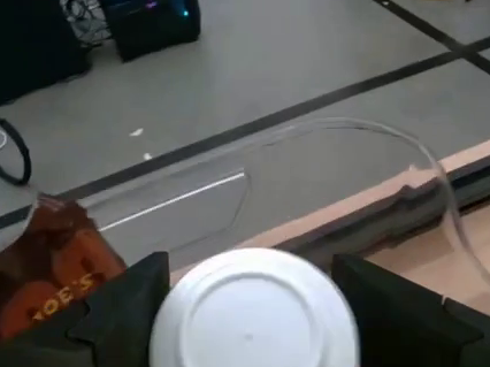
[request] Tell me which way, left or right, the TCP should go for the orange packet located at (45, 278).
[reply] Left.
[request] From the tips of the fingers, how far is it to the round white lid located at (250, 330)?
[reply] 3 centimeters.
